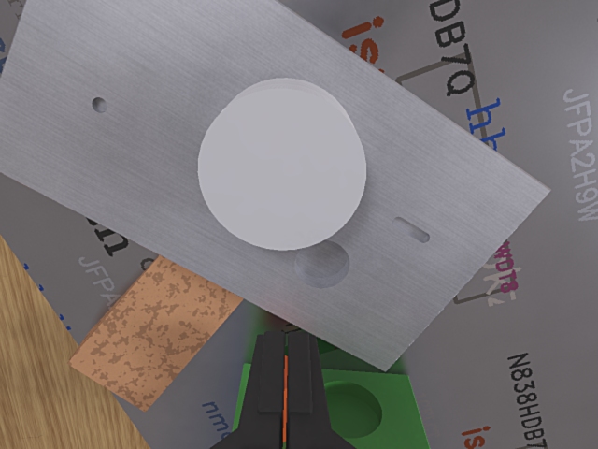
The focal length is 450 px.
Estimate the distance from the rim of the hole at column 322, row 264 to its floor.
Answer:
0.8 cm
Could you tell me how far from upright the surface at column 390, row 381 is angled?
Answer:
0°
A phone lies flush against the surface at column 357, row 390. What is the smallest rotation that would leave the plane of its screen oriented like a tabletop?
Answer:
26°
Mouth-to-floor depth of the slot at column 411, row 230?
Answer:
0.4 cm
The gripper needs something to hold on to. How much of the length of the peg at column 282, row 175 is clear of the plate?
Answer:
2.5 cm
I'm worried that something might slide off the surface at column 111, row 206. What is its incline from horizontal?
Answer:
0°
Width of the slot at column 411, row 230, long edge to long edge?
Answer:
0.4 cm
